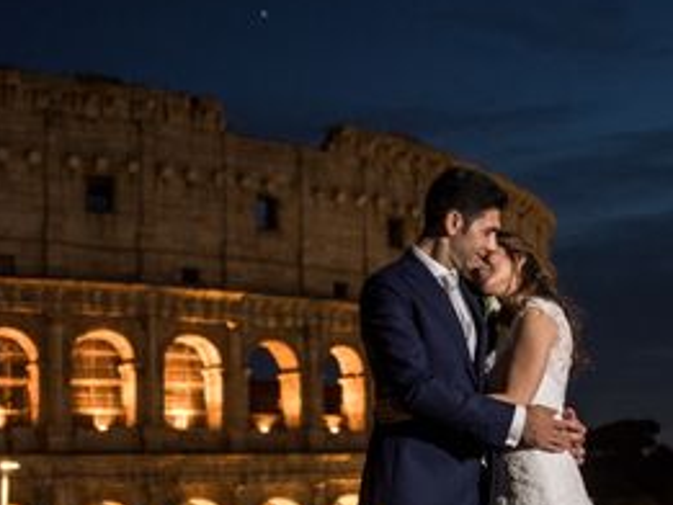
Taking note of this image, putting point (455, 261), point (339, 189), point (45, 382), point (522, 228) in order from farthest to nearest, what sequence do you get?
1. point (522, 228)
2. point (339, 189)
3. point (45, 382)
4. point (455, 261)

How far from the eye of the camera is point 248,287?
3018 cm

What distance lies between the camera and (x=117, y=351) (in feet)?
94.0

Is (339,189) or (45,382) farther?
(339,189)

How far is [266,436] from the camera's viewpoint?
1175 inches

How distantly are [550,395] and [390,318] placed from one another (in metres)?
0.72

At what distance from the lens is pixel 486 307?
4.90 meters

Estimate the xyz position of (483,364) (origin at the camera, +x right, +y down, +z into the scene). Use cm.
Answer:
(60, 46, 479)

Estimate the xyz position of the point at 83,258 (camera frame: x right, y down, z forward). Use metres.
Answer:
(-5.98, 0.17, 28.15)

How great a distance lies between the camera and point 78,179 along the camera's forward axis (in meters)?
28.3

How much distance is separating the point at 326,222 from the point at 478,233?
27152 mm

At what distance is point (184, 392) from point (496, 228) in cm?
2545

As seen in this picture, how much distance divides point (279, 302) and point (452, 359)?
2553 cm

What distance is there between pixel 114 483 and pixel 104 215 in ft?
21.0

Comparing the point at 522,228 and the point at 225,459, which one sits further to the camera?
the point at 522,228

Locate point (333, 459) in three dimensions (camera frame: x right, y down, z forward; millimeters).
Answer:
(-64, 5379, 30318)

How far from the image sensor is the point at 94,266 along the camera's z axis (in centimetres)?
2818

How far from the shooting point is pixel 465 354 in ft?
15.2

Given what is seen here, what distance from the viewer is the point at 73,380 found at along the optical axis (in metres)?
27.8

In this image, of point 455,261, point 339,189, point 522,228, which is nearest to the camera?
point 455,261

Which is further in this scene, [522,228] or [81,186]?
[522,228]

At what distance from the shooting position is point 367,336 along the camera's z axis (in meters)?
4.56

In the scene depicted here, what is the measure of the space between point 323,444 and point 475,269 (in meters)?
26.3
